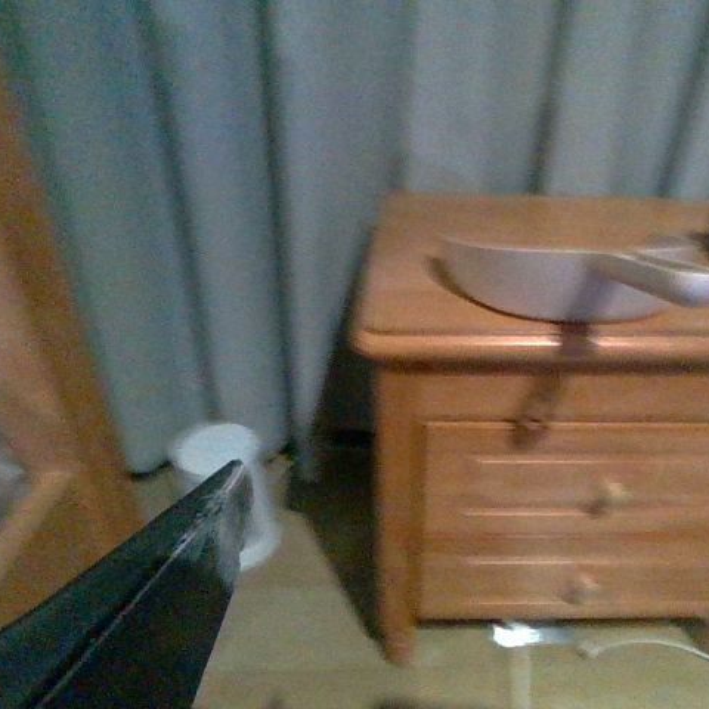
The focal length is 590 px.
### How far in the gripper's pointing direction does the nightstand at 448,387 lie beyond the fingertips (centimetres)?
about 33.9 cm

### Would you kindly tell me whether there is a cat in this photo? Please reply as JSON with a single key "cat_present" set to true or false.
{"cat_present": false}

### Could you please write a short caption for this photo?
A pan with a handle rests on a wooden nightstand in front of a long curtain.

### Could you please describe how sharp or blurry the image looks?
The image is rather blurry and grainy, with soft edges throughout much of the scene.

